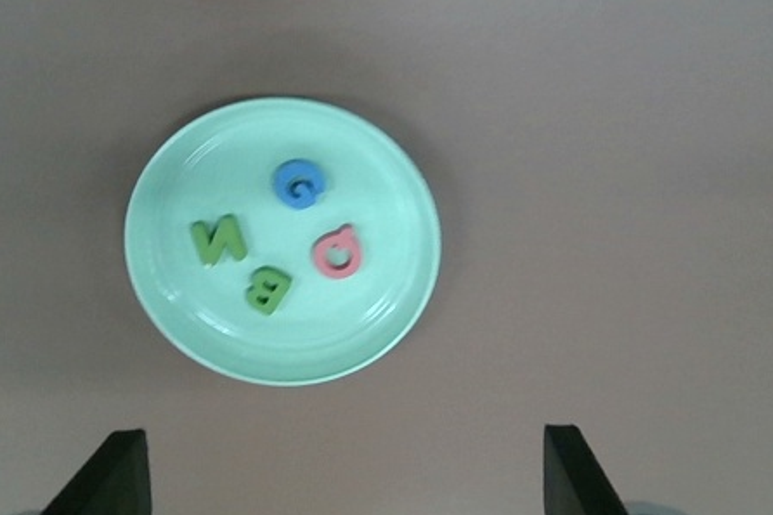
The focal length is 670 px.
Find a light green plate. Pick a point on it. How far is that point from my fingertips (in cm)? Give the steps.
Where the fingertips would meet: at (346, 439), depth ≈ 16.4 cm
Light green plate: at (330, 326), depth ≈ 46.8 cm
Ahead = object depth − fingertip depth = 46.8 − 16.4 = 30.4 cm
Right of the fingertips ≈ -3.1 cm
Down from the fingertips ≈ 3.2 cm
Total distance = √(ahead² + right² + down²) = √(30.4² + (-3.1)² + 3.2²) = 30.7 cm
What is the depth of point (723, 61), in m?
0.424
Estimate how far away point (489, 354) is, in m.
0.486
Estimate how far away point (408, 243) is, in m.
0.445
